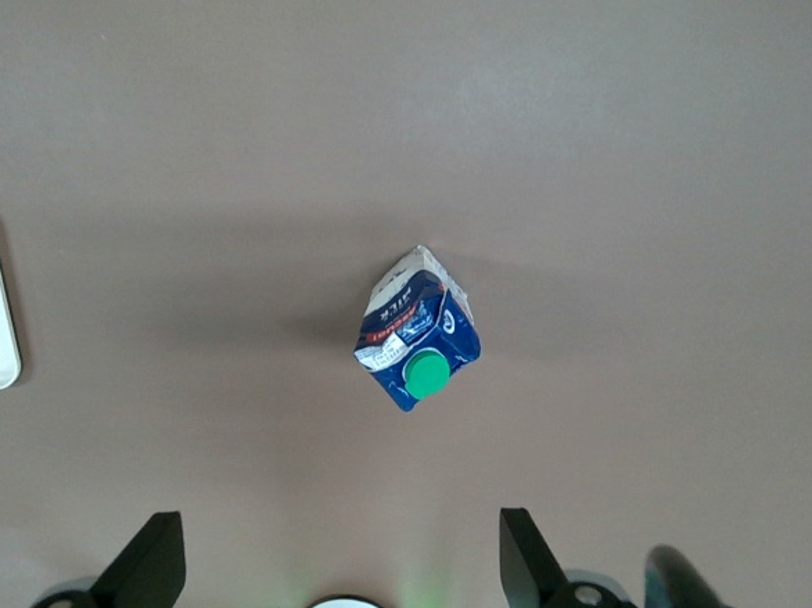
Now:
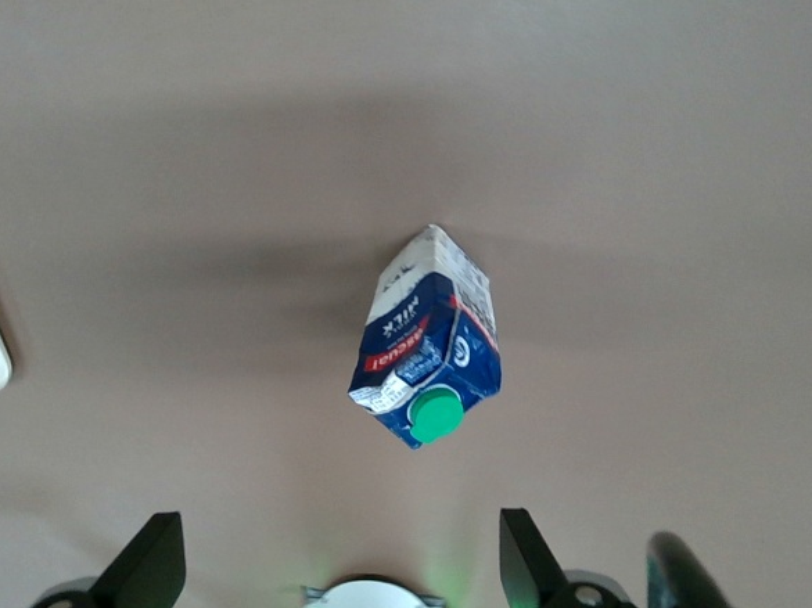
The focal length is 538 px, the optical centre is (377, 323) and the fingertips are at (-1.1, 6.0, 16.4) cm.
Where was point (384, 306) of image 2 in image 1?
[380, 302]
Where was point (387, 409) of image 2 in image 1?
[386, 365]
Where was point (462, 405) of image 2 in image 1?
[448, 367]
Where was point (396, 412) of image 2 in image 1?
[394, 367]
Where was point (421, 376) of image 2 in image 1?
[416, 335]
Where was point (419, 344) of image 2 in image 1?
[414, 310]
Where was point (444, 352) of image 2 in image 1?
[435, 317]
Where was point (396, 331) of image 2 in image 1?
[392, 314]
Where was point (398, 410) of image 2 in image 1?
[395, 366]
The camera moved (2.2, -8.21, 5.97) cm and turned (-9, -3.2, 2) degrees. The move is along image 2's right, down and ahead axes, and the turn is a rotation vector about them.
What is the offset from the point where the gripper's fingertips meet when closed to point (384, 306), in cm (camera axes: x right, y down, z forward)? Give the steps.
Match in image 1: (380, 302)
Lens distortion: small
Corrected for the turn = (380, 302) rotated by (9, 3.2, -2) degrees = (408, 215)
Parallax in y = 215 − 306 = -91 px
Pixels from centre = 215 − 323 = -108 px
Depth = (focal length × move down − pixels from centre × move ahead) ÷ parallax = (538 × (-8.21) − (-108) × 5.97) ÷ (-91) = (-4416.98 − (-644.76)) ÷ (-91) = -3772.22 ÷ (-91) = 41.5 cm
Right of the camera = (x − centre x) × depth ÷ focal length = (384 − 377) × 41.5 ÷ 538 = 0.5 cm
Down from the camera = (y − centre y) × depth ÷ focal length = (306 − 323) × 41.5 ÷ 538 = -1.3 cm
Offset = (right, down, depth) − fingertips = (0.5, -1.3, 41.5) − (-1.1, 6.0, 16.4) = (1.6, -7.3, 25.1) cm
Between the fingers? no
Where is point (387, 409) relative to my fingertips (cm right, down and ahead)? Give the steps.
Match in image 1: (386, 365)
Lens distortion: small
Corrected for the turn = (386, 365) rotated by (9, 3.2, -2) degrees = (416, 279)
Parallax in y = 279 − 409 = -130 px
Pixels from centre = 279 − 323 = -44 px
Depth = (focal length × move down − pixels from centre × move ahead) ÷ parallax = (538 × (-8.21) − (-44) × 5.97) ÷ (-130) = (-4416.98 − (-262.68)) ÷ (-130) = -4154.3 ÷ (-130) = 32.0 cm
Right of the camera = (x − centre x) × depth ÷ focal length = (387 − 377) × 32.0 ÷ 538 = 0.6 cm
Down from the camera = (y − centre y) × depth ÷ focal length = (409 − 323) × 32.0 ÷ 538 = 5.1 cm
Offset = (right, down, depth) − fingertips = (0.6, 5.1, 32.0) − (-1.1, 6.0, 16.4) = (1.7, -0.9, 15.6) cm
Between the fingers? no
